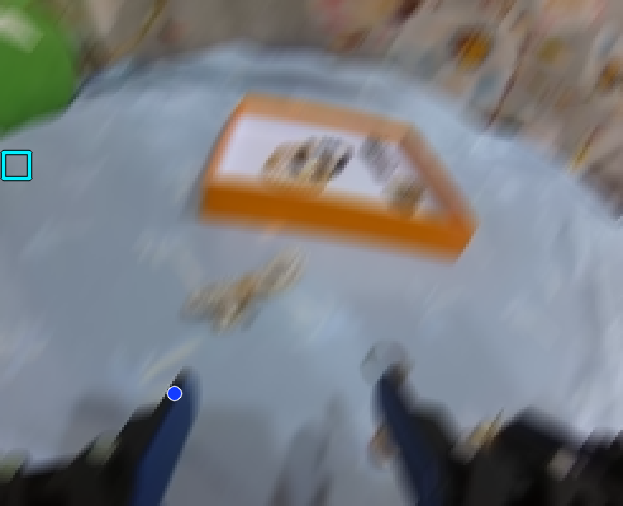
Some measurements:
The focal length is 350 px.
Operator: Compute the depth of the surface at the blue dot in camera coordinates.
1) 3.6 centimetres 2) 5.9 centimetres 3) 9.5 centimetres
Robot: 3
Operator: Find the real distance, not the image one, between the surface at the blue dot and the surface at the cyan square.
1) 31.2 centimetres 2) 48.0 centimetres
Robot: 1
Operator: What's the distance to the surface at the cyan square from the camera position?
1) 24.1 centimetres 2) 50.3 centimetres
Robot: 1
